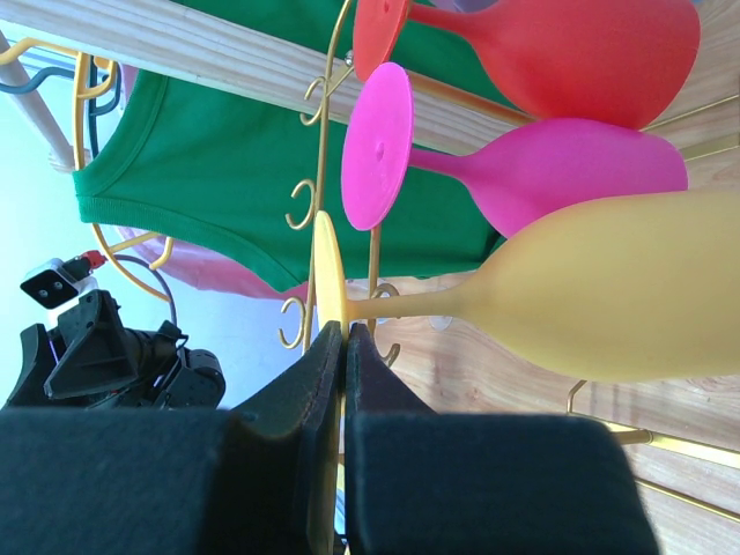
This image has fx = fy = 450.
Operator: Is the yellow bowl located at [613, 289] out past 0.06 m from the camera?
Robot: Yes
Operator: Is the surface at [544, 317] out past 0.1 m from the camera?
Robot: Yes
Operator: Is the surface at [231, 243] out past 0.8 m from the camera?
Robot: No
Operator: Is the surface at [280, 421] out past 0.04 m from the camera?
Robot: Yes
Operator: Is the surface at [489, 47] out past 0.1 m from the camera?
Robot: Yes
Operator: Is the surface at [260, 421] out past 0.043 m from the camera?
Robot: Yes
